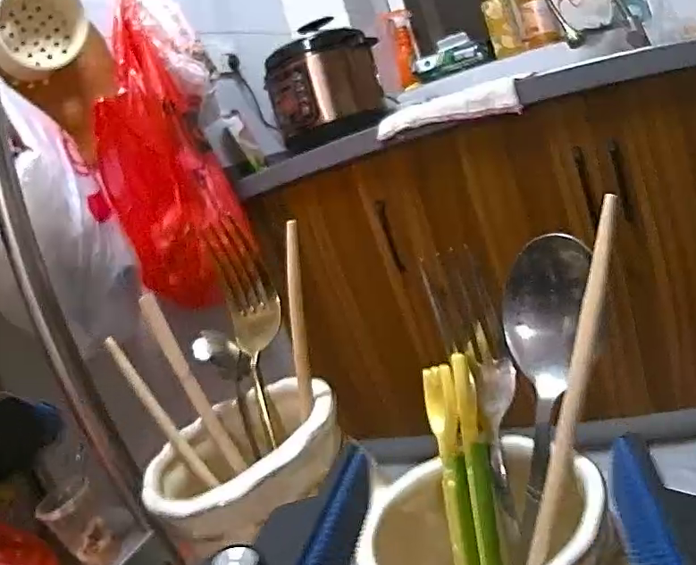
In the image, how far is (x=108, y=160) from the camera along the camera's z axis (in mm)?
857

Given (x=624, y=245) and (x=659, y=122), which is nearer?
(x=659, y=122)

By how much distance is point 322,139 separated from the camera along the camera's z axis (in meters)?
1.224

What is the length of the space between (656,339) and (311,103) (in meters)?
0.882

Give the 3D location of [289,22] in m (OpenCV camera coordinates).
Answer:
(-0.217, -0.778, 1.541)

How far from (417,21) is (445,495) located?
5.606 ft

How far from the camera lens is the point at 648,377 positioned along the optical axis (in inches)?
37.23

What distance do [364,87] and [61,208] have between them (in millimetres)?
783

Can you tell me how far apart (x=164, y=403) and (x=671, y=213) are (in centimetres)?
99.0

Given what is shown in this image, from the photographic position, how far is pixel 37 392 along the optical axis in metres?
0.781

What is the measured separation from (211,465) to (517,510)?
4.94 inches

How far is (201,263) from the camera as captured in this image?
101.2cm

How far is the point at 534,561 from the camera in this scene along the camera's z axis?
0.507ft

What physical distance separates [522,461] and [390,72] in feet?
5.168

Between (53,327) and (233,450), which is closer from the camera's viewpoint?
(233,450)

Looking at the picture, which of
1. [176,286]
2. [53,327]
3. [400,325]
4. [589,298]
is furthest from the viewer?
[400,325]

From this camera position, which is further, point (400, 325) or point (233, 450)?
point (400, 325)

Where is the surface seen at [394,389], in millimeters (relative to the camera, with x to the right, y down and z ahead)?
(104, 247, 1259)

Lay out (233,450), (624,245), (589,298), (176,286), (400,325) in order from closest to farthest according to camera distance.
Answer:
(589,298) < (233,450) < (624,245) < (176,286) < (400,325)

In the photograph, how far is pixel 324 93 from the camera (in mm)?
1202

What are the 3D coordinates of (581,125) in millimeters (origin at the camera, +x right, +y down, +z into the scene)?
(387, -277, 857)

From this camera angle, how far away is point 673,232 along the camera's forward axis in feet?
2.735

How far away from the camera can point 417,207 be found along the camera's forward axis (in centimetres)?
106.5
